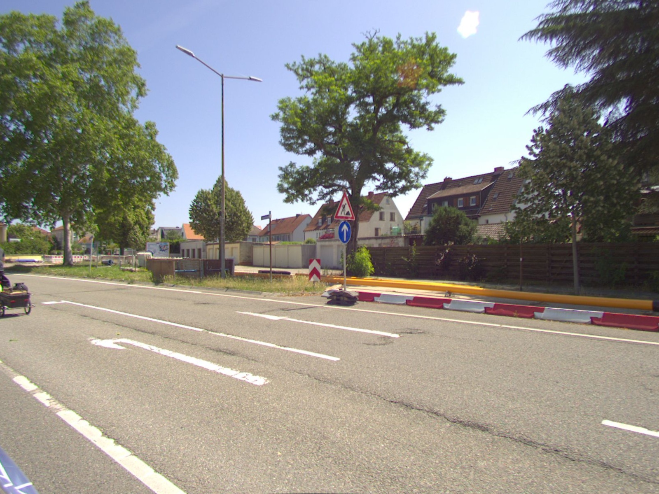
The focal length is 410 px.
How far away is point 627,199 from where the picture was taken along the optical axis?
1346cm

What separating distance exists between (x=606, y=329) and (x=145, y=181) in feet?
112

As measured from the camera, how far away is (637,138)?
19.0 meters

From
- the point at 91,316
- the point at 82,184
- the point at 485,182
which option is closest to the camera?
the point at 91,316

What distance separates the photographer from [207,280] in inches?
714

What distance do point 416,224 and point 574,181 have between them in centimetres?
4166

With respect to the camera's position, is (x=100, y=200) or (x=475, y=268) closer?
(x=475, y=268)

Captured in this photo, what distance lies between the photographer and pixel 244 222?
36474 mm

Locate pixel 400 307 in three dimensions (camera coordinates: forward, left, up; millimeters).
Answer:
(10572, -1823, -1499)

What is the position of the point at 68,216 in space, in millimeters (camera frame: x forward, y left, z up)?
(36099, 23421, 2640)

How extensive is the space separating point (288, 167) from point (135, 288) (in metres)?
11.8

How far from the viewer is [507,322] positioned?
839cm

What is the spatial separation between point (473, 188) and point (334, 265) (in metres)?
24.4

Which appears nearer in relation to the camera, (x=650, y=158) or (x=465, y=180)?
(x=650, y=158)

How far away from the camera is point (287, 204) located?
86.1 feet

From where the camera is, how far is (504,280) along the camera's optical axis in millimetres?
19589

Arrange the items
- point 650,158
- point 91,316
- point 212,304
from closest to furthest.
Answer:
point 91,316 → point 212,304 → point 650,158

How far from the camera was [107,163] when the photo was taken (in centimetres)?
3322

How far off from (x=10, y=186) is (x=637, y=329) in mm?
36875

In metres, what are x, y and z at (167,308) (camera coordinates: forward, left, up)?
(10.65, 4.25, -1.58)

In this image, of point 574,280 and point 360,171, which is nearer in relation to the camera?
point 574,280

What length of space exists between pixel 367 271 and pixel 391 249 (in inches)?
264

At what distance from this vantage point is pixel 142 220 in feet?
230
